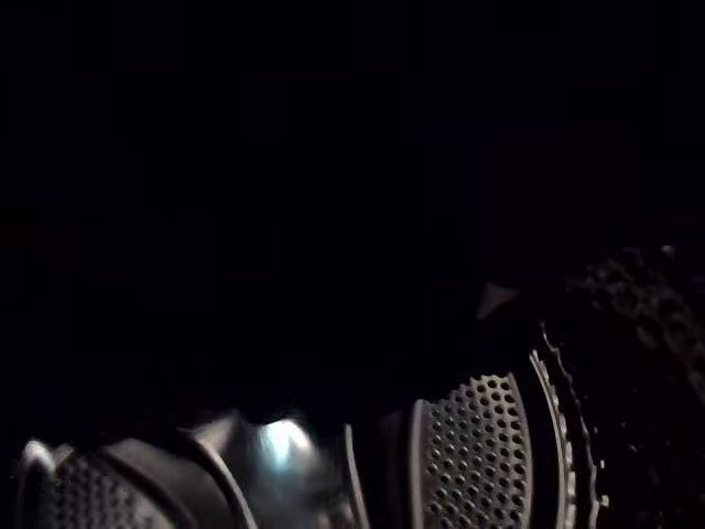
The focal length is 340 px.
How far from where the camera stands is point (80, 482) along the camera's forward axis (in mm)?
335

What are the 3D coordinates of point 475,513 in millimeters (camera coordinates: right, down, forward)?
(120, 238, 361)

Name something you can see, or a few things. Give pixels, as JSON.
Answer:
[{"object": "perforated metal drum", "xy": [474, 442]}]

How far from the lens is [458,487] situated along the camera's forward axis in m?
0.37

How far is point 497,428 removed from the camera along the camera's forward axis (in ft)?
1.26

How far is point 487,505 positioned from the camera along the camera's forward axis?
36.3 centimetres

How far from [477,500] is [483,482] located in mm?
19

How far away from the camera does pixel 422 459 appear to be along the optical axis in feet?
1.24

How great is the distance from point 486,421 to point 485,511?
0.09m

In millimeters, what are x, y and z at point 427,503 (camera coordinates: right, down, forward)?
(72, 229, 363)

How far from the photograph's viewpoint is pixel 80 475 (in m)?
0.34

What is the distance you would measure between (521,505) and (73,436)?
0.40 m

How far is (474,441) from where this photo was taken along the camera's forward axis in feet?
1.27

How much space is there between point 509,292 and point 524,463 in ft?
1.12

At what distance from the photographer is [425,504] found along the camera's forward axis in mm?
362
